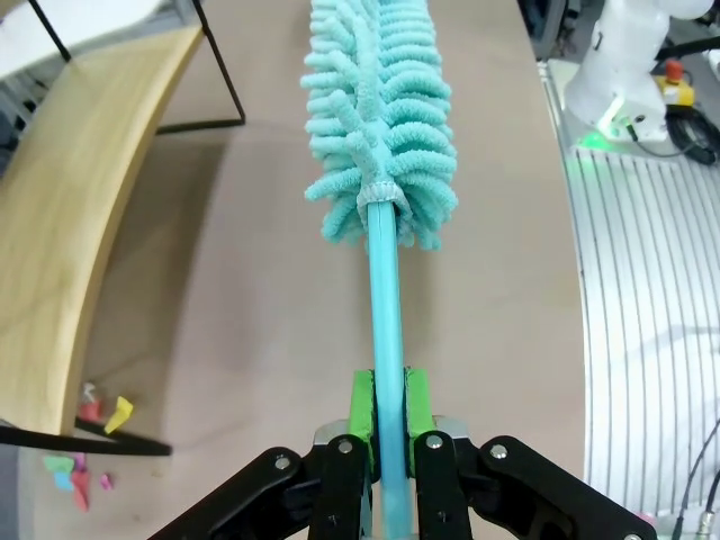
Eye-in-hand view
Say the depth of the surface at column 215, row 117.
About 50 cm
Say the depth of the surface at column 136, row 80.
About 31 cm
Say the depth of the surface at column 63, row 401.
About 21 cm
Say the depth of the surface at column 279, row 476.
About 9 cm
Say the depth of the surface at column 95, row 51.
About 35 cm
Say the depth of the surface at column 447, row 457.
About 10 cm
